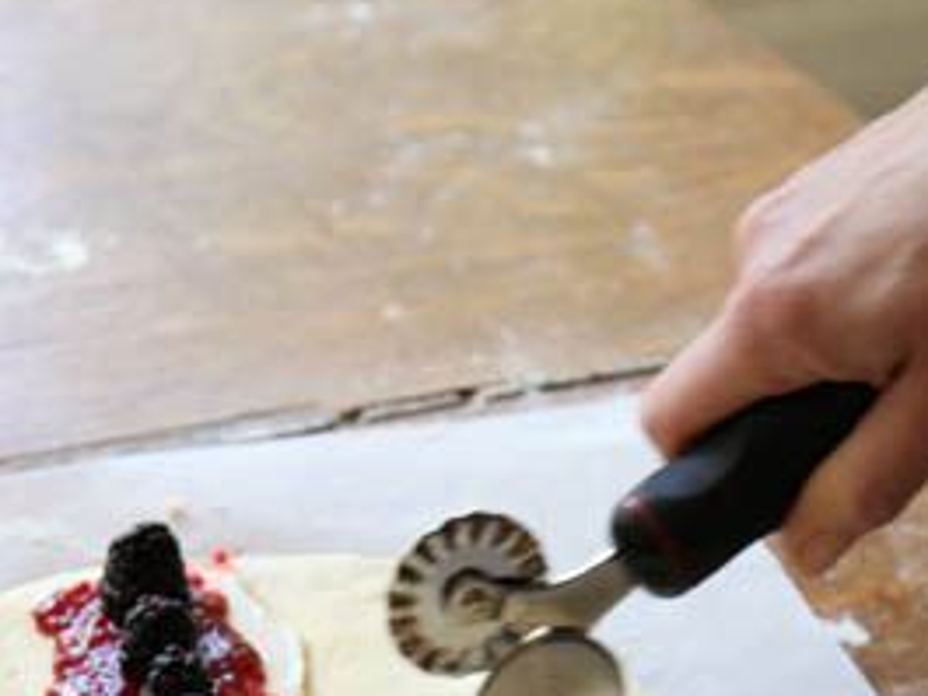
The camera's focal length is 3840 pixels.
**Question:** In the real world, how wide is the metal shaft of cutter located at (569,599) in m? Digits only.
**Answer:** 0.011

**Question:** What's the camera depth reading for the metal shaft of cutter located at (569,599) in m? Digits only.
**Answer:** 0.846

